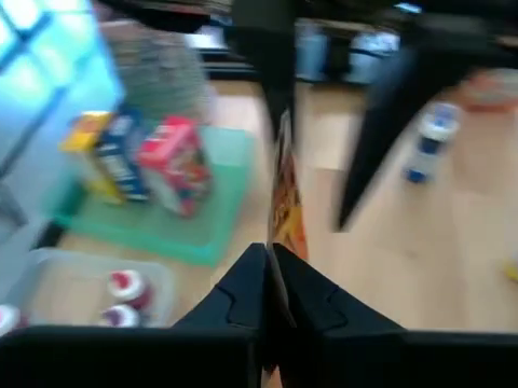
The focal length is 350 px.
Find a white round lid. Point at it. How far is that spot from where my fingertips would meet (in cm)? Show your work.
Where the fingertips would meet: pixel (263, 258), depth: about 11.0 cm
White round lid: pixel (125, 280), depth: about 34.0 cm
Ahead = object depth - fingertip depth = 34.0 - 11.0 = 23.0 cm
Right of the fingertips: about -11.3 cm
Down from the fingertips: about 6.2 cm
Straight-line distance = sqrt(ahead^2 + right^2 + down^2) = sqrt(23.0^2 + (-11.3)^2 + 6.2^2) = 26.4 cm
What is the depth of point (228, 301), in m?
0.068
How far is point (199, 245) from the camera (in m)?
0.466
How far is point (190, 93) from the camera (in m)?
0.551
